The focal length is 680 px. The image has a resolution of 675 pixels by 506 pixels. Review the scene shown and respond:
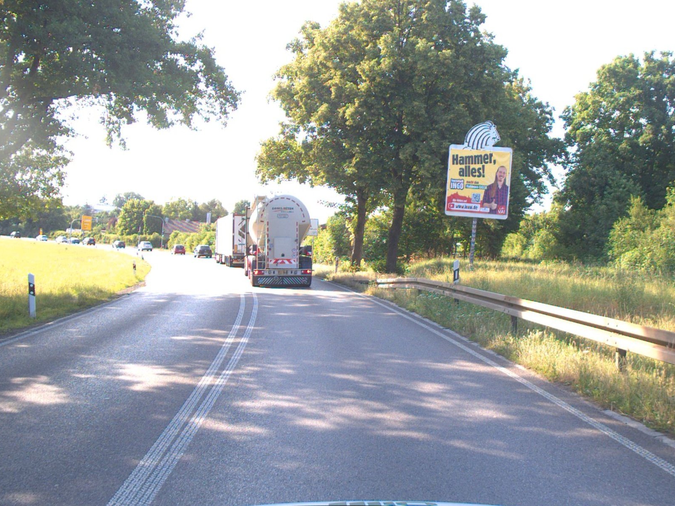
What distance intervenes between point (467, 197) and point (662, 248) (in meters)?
13.5

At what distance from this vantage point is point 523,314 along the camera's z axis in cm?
1132

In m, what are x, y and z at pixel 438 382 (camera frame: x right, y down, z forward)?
(1.22, 1.48, 8.20)

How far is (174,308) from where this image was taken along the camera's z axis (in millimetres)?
18227

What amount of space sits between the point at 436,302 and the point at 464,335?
4.39m

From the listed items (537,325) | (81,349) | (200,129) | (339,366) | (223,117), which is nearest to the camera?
(339,366)

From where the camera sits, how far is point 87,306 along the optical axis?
62.7 ft

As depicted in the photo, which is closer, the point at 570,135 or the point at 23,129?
the point at 23,129

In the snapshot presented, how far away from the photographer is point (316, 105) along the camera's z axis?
31427mm

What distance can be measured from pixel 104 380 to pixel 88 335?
455cm

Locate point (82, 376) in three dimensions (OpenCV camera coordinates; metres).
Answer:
(-3.14, 1.45, 8.42)

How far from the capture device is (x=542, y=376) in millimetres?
8708

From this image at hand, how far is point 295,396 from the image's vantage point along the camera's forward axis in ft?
24.1

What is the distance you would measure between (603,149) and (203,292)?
35806 mm

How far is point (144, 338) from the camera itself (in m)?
11.9

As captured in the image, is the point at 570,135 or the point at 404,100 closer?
the point at 404,100

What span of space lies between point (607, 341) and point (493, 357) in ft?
6.87

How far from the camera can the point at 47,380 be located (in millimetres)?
8084

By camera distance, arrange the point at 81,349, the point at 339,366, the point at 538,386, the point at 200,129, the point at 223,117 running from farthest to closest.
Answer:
the point at 200,129 > the point at 223,117 > the point at 81,349 > the point at 339,366 > the point at 538,386

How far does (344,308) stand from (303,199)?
1082cm

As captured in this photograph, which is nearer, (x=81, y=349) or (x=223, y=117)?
(x=81, y=349)

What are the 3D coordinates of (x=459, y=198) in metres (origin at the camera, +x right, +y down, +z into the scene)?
(4.95, -2.12, 27.60)

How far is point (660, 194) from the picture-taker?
4970 centimetres
